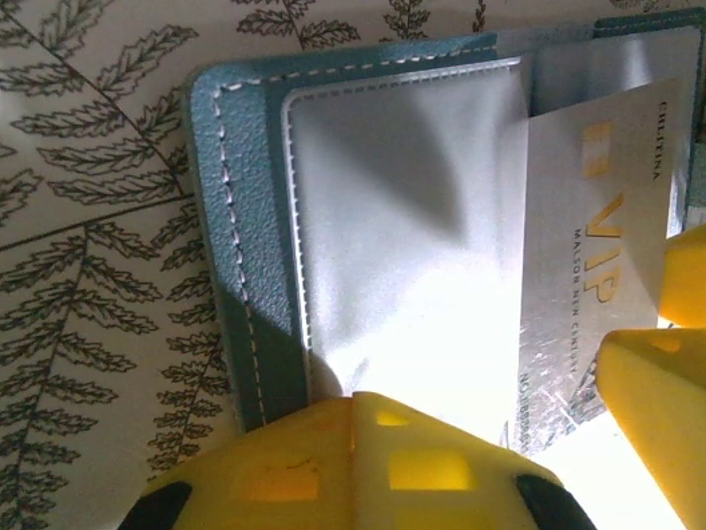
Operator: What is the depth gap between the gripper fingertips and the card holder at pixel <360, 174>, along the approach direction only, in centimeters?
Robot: 0.9cm or so.
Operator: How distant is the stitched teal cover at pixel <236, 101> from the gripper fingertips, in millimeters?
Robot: I estimate 59mm.
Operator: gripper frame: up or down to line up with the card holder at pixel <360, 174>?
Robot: Shift up.
